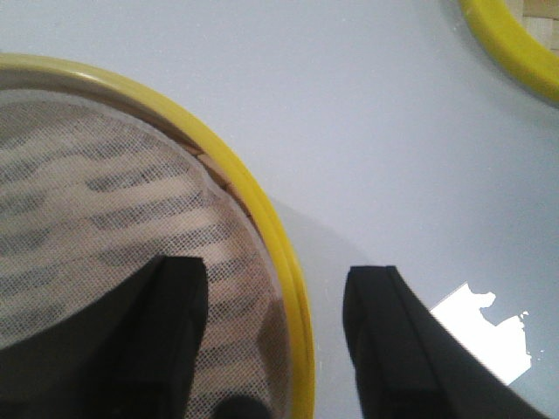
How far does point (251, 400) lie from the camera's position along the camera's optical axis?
6.39 inches

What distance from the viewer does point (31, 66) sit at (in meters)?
0.166

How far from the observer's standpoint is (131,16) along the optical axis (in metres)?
0.288

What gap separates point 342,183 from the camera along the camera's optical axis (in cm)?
26.4

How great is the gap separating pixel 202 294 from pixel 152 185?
0.078 m

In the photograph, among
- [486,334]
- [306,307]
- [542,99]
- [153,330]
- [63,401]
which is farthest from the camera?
[542,99]

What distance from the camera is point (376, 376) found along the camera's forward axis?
0.080 meters

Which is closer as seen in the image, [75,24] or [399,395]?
[399,395]

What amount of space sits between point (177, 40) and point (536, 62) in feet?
0.737

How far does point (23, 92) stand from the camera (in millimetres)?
175

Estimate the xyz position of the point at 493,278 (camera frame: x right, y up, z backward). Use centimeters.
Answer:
(12.4, -5.2, -25.1)

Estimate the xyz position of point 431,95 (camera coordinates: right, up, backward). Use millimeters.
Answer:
(96, 60, -273)

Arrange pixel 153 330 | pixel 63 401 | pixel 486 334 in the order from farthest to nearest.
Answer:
pixel 486 334
pixel 153 330
pixel 63 401

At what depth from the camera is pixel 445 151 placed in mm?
266

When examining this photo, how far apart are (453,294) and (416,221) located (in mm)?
47

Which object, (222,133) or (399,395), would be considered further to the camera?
(222,133)

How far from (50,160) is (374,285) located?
14.4 centimetres

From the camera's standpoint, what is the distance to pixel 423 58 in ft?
0.910

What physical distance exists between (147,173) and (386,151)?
15.3 cm

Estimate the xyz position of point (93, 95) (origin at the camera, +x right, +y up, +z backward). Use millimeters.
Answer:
(-76, 38, -175)

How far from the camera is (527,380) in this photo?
241mm

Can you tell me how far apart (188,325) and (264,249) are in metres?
0.078

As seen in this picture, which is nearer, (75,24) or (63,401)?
(63,401)
